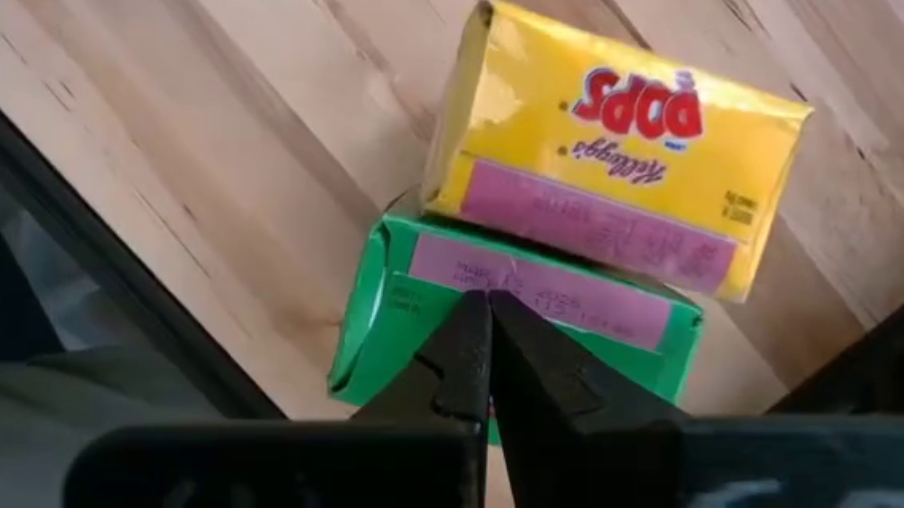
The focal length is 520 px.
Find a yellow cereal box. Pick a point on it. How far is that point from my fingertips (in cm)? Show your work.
Where the fingertips would meet: at (495, 308), depth ≈ 10.9 cm
Yellow cereal box: at (612, 156), depth ≈ 10.0 cm
Forward = object depth - fingertip depth = 10.0 - 10.9 = -0.9 cm
Right of the fingertips ≈ 2.2 cm
Down from the fingertips ≈ -3.1 cm
Distance = √(forward² + right² + down²) = √((-0.9)² + 2.2² + (-3.1)²) = 3.9 cm
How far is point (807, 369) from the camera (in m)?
0.238
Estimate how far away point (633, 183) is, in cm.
10.1
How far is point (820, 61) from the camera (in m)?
0.217
